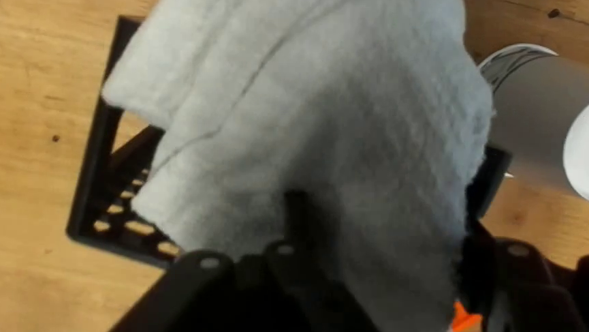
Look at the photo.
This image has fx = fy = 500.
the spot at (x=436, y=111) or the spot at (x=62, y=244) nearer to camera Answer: In the comparison between the spot at (x=436, y=111) and the spot at (x=62, y=244), the closer to the camera is the spot at (x=436, y=111).
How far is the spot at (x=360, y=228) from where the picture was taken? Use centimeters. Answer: Relative to the camera, the spot at (x=360, y=228) sits at a depth of 14.0 cm.
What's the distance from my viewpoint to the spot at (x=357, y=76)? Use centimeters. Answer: The z-distance from the camera to the spot at (x=357, y=76) is 13.0 cm.
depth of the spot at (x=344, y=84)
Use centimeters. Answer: The spot at (x=344, y=84) appears at a camera distance of 13.1 cm.
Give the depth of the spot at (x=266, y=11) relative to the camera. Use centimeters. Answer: The range from the camera to the spot at (x=266, y=11) is 13.0 cm.
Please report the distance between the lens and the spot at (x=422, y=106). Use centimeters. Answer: The spot at (x=422, y=106) lies at roughly 13.1 cm from the camera.
